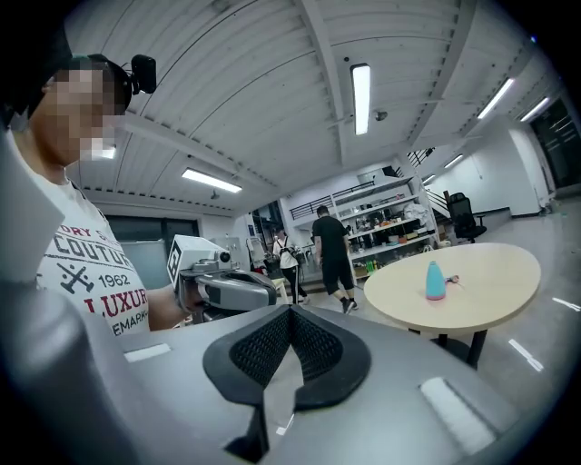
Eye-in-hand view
<question>Judging from the image, how far is the surface at 322,171 from the surface at 384,121 in m? Number only.</question>
<answer>1.82</answer>
<question>Please report the distance between the lens and the surface at 304,154. I need it in m. Number only.</question>
<answer>2.62</answer>
<question>Next, the distance between the surface at 260,191 and the surface at 304,154. I need it in m. Number only.</question>
<answer>1.64</answer>
<question>Can you see whether the surface at 384,121 or the surface at 260,191 is farther from the camera?</question>
<answer>surface at 260,191</answer>
